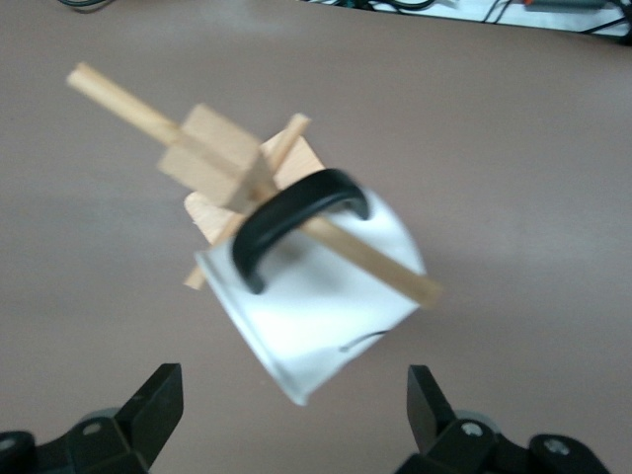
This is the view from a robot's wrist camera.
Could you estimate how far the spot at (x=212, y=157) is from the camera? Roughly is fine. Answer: approx. 13 cm
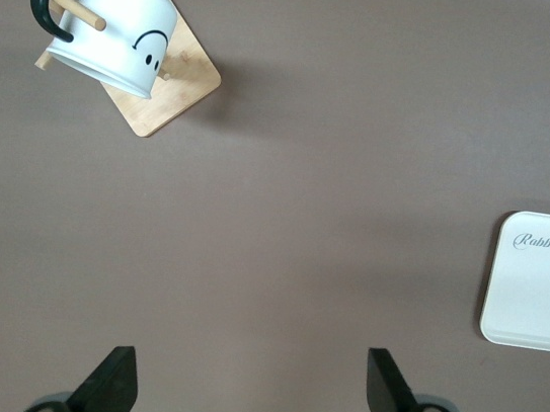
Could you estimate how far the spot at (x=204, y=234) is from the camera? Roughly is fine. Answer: approx. 64 cm
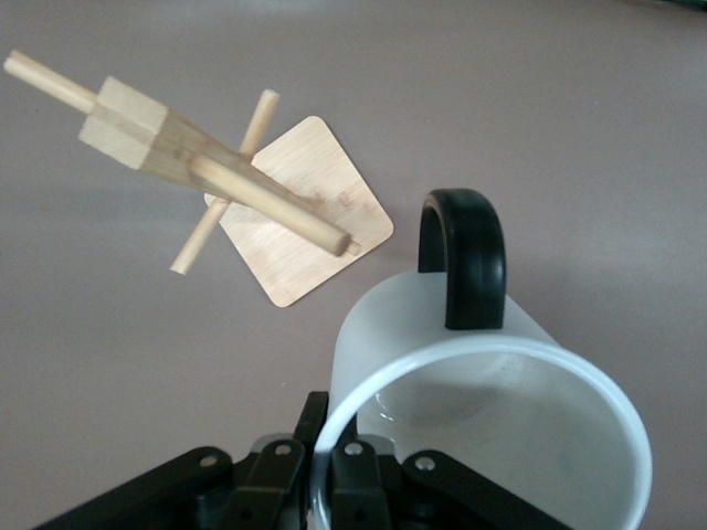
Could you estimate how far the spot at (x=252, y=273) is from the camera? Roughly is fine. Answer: approx. 49 cm
